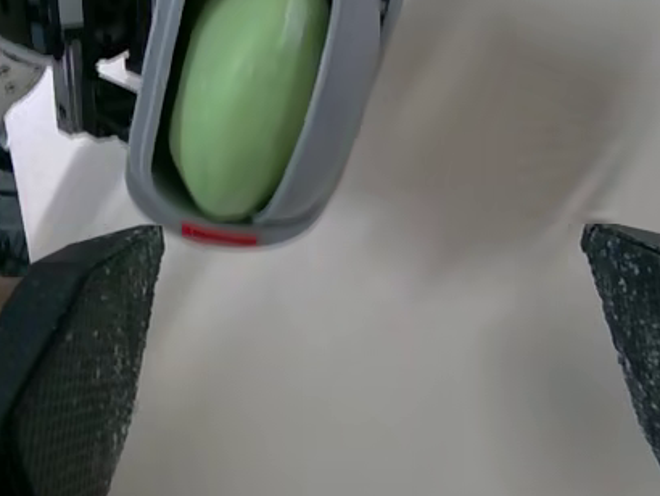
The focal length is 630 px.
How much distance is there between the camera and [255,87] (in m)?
0.100

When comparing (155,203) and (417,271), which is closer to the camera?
(155,203)

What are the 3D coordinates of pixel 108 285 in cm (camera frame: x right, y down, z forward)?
(-2.7, 0.5, 7.7)

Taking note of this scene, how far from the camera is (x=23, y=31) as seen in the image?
0.170 meters

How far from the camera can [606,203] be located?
0.136 meters

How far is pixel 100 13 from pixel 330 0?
0.099m

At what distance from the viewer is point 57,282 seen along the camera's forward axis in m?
0.070

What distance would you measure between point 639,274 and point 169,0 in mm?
86

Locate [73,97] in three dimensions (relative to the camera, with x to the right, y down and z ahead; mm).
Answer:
(-74, -44, 177)

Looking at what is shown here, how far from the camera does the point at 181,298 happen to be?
10.49 inches

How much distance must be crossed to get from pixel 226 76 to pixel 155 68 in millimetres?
16

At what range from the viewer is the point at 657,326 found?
8.3cm

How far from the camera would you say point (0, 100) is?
273 mm

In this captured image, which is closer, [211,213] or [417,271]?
[211,213]

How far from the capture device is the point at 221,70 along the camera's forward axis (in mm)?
101

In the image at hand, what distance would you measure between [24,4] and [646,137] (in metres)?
0.160

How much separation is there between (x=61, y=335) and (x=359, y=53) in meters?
0.067

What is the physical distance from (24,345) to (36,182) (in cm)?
40.5

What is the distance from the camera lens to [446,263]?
0.533ft

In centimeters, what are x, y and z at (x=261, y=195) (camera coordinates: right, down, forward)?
(-1.2, -0.9, 10.9)
